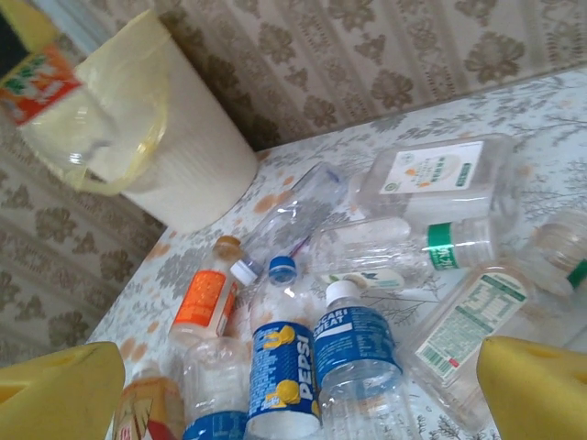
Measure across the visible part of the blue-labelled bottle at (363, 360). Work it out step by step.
True size ≈ 5.5 cm
Edge pixels: (316, 369), (392, 356)
Apparent size = √((392 − 316)² + (369 − 356)²) = 77 px
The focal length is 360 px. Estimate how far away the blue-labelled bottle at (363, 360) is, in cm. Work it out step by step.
Depth = focal length × true size ÷ apparent size = 360 × 5.5 ÷ 77 = 25.7 cm
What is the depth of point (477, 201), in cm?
29.0
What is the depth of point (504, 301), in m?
0.217
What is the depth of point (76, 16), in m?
0.667
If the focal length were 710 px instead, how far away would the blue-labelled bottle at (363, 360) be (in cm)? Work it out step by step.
Depth = focal length × true size ÷ apparent size = 710 × 5.5 ÷ 77 = 50.7 cm
